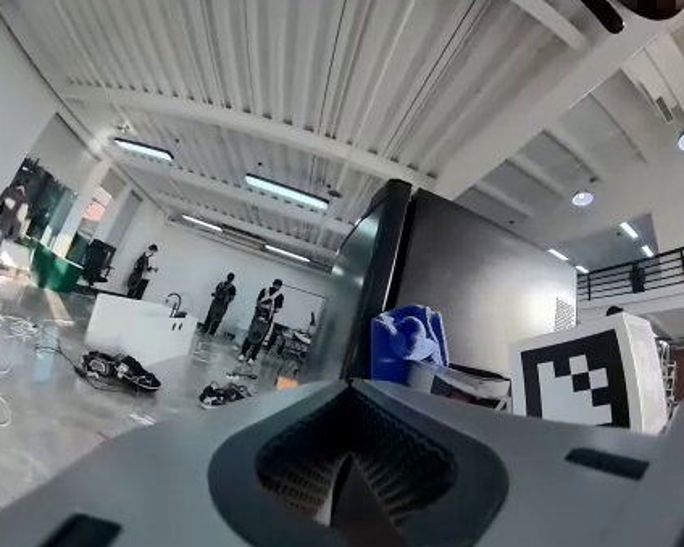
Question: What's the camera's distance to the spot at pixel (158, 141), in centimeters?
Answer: ~315.4 cm.

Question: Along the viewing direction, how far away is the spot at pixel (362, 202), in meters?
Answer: ~3.615 m.

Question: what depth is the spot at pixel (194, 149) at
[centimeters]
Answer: ~323.8 cm.

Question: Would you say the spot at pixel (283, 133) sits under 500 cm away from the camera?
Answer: Yes.

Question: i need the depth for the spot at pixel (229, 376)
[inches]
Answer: ~117.7 in.

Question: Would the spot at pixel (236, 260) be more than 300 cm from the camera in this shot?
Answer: Yes.

